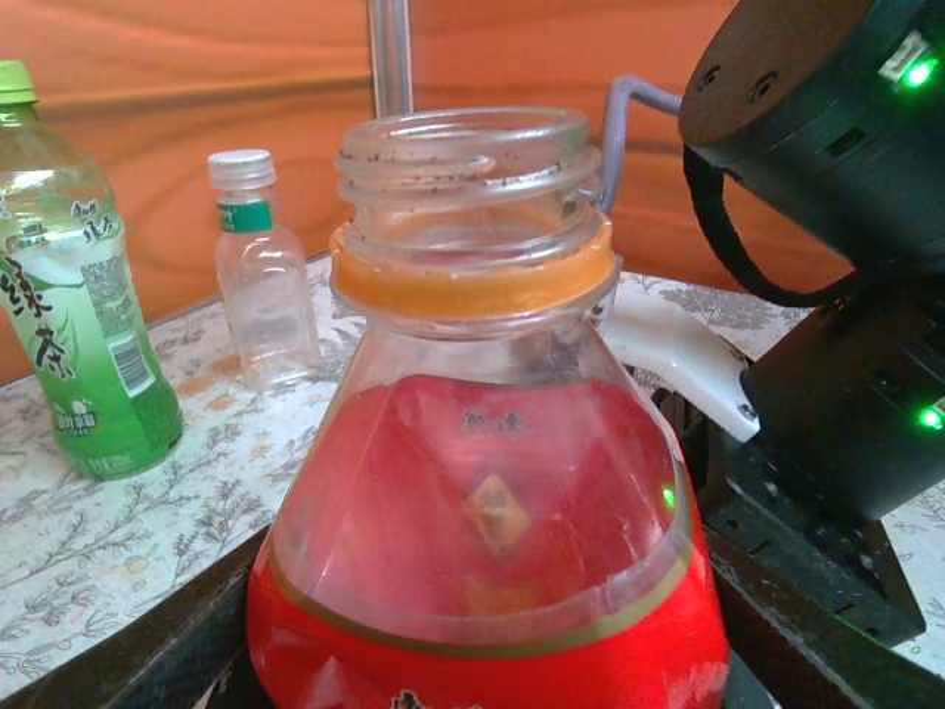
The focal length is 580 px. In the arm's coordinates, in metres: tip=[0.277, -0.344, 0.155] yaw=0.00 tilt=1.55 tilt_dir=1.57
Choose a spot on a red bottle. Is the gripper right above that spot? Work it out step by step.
Red bottle: pixel (488, 545)
Spot straight below the gripper: (483, 551)
Error right in the picture: about 0.001 m
Error up in the picture: about -0.024 m
Picture right, in the arm's axes = (cos(yaw), sin(yaw)) = (cos(0.00), sin(0.00)) = (1.000, 0.000)
Picture up, in the arm's axes = (-sin(yaw), cos(yaw)) = (0.000, 1.000)
Move = error right * picture right + error up * picture up = 0.001 * (1.000, 0.000) + (-0.024) * (0.000, 1.000) = (0.001, -0.024) m
Target = tip + move = (0.277, -0.344) + (0.001, -0.024) = (0.278, -0.368) m
Length of the move = sqrt(0.001^2 + (-0.024)^2) = 0.024 m
Lined up (within 0.02 m)? 0.024 >= 0.02, so no
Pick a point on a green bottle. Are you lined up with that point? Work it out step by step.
Green bottle: pixel (67, 291)
Spot straight below the gripper: (483, 551)
Error right in the picture: about -0.207 m
Error up in the picture: about 0.195 m
Picture right, in the arm's axes = (cos(yaw), sin(yaw)) = (cos(0.00), sin(0.00)) = (1.000, 0.000)
Picture up, in the arm's axes = (-sin(yaw), cos(yaw)) = (0.000, 1.000)
Move = error right * picture right + error up * picture up = -0.207 * (1.000, 0.000) + 0.195 * (0.000, 1.000) = (-0.207, 0.195) m
Target = tip + move = (0.277, -0.344) + (-0.207, 0.195) = (0.070, -0.149) m
Length of the move = sqrt((-0.207)^2 + 0.195^2) = 0.284 m
Lined up (within 0.02 m)? 0.284 >= 0.02, so no
